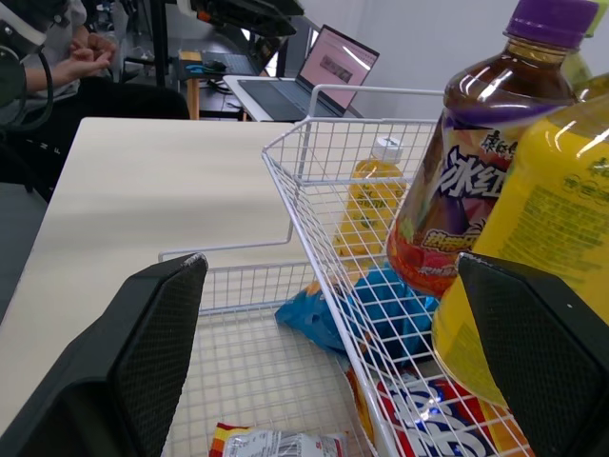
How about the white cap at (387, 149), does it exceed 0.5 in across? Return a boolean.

True

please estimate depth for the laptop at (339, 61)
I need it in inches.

Approx. 45.5 in

